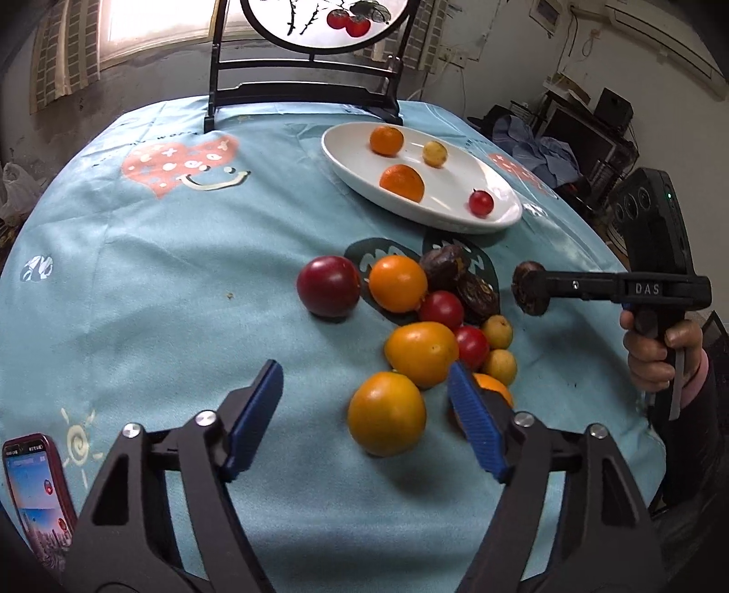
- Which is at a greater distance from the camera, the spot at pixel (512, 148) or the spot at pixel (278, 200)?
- the spot at pixel (512, 148)
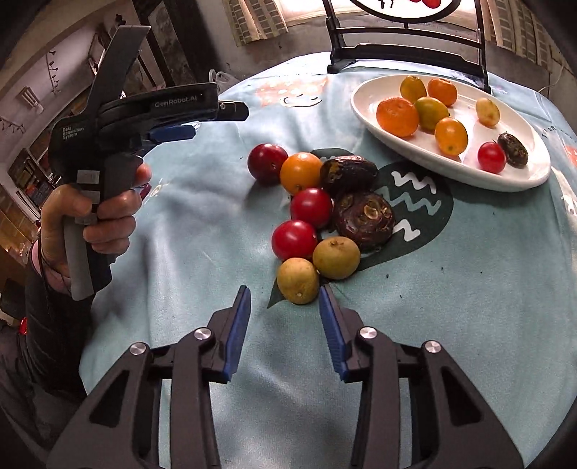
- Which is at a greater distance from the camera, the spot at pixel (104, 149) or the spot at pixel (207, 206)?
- the spot at pixel (207, 206)
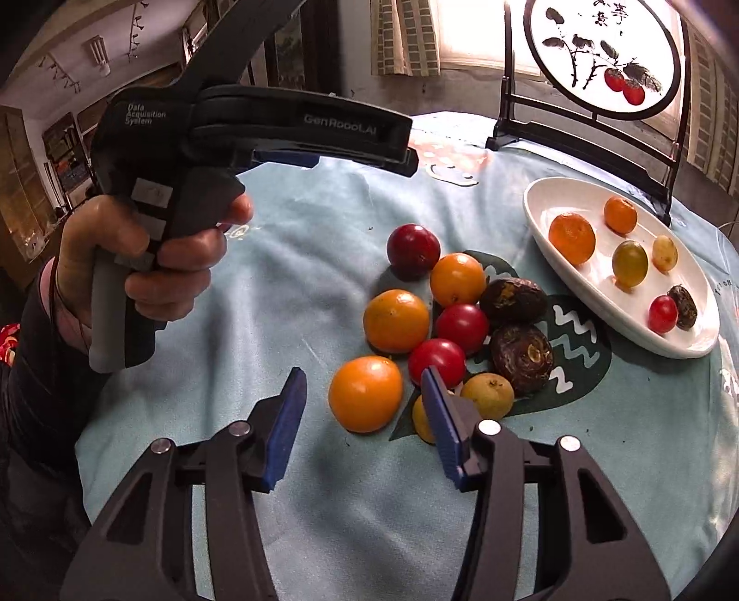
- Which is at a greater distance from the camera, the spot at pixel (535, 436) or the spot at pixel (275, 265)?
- the spot at pixel (275, 265)
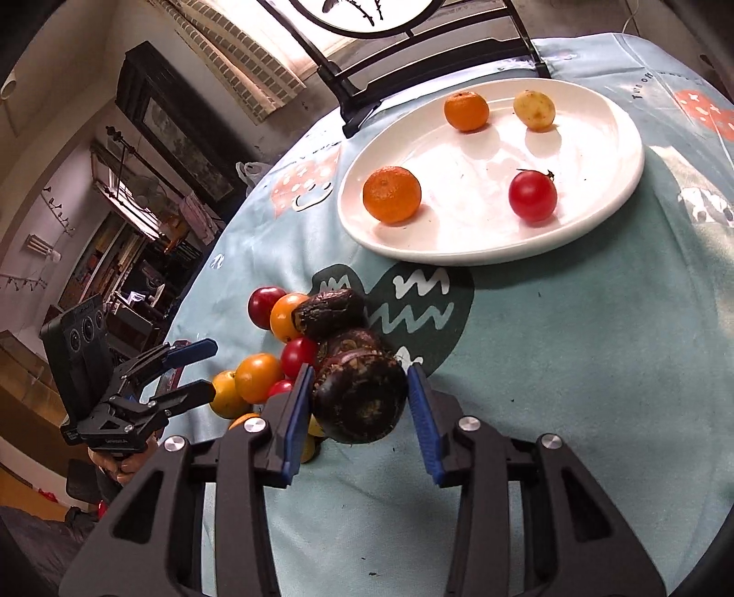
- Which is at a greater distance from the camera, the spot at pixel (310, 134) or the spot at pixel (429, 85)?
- the spot at pixel (310, 134)
